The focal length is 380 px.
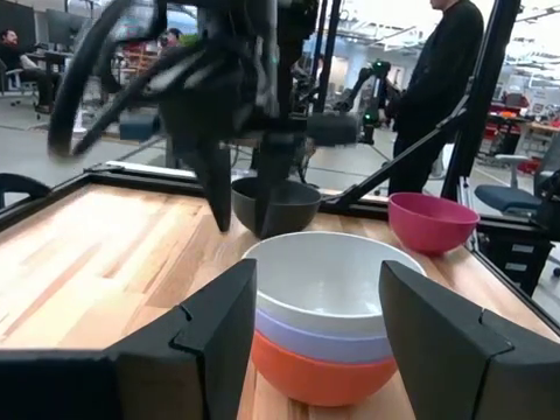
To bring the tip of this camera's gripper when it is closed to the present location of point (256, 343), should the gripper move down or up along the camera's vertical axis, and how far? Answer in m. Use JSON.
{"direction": "down", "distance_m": 0.080}

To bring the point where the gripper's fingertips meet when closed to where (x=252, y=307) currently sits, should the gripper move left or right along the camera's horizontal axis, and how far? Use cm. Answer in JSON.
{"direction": "left", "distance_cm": 2.0}

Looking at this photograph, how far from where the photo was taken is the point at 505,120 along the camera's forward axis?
181.61 inches

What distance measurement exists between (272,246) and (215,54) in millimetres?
171

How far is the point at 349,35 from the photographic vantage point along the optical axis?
4.393 m

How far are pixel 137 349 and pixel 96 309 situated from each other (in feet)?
1.242

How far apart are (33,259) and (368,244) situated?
1.316 ft

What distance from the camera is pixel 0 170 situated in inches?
130.70

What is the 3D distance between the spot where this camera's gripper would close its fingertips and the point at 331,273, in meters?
0.264

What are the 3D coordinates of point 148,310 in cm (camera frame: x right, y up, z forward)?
(-13.8, -10.6, 40.0)

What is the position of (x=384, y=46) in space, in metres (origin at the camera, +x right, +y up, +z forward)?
(1.207, 1.895, 4.331)

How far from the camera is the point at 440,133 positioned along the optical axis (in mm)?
735

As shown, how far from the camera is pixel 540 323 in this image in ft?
1.538

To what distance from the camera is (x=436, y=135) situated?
73.5 cm

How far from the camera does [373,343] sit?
25.8cm

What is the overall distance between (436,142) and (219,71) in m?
0.616

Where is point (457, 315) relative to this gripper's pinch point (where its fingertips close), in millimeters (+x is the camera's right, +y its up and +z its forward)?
(20, 0, -39)

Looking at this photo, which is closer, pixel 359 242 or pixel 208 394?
pixel 208 394

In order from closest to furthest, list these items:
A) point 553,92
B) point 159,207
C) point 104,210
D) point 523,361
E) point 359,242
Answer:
point 523,361, point 359,242, point 104,210, point 159,207, point 553,92

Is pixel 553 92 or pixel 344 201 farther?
pixel 553 92

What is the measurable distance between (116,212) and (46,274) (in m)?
0.211

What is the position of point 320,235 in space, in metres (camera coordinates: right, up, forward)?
(0.038, -0.024, 0.360)

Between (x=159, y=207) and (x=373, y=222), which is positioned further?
(x=373, y=222)

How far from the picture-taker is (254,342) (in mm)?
283

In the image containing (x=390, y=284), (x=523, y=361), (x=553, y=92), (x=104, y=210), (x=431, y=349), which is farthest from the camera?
(x=553, y=92)

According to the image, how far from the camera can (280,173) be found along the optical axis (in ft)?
0.975

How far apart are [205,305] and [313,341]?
192mm
